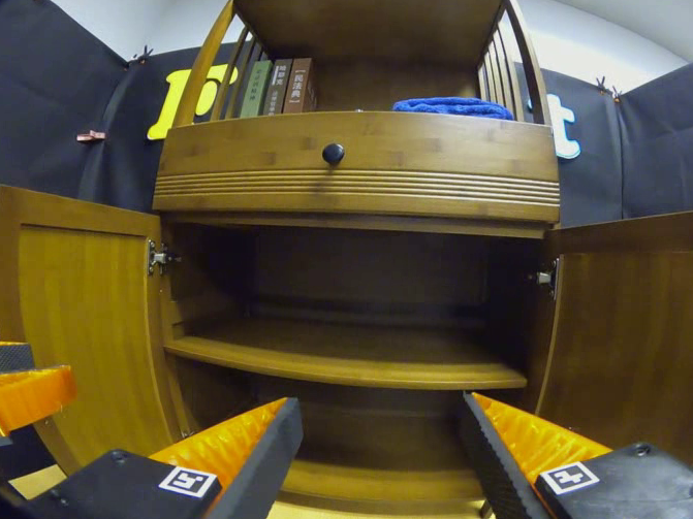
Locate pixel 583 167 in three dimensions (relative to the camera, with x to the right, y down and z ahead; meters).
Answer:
(0.794, -0.354, 0.875)

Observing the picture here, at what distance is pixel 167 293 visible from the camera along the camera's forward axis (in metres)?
0.439

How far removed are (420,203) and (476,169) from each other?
83mm

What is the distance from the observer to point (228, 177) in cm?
38.4

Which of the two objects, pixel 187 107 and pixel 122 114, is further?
pixel 122 114

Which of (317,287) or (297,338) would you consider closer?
(297,338)

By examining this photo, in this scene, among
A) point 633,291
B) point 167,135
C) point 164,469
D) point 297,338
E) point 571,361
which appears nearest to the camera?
point 164,469

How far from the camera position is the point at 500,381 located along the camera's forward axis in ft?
1.185

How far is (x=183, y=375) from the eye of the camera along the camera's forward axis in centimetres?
46.9

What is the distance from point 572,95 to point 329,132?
1.118 meters

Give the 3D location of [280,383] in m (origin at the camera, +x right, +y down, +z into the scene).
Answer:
(-0.167, 0.343, 0.751)

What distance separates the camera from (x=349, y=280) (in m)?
0.718

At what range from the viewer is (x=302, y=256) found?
72.5 centimetres

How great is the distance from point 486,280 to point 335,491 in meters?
0.582

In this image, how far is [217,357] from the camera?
1.386 feet

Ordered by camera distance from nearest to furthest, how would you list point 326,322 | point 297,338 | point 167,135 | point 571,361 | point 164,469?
point 164,469 → point 571,361 → point 167,135 → point 297,338 → point 326,322

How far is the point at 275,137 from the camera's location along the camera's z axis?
38.0cm

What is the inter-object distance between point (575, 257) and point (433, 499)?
1.640 feet

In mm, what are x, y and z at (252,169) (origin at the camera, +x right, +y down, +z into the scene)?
(-117, -123, 382)

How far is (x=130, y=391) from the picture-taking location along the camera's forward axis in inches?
13.24

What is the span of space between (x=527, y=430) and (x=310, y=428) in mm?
693

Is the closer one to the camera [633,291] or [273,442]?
[273,442]

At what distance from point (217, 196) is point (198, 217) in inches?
1.73
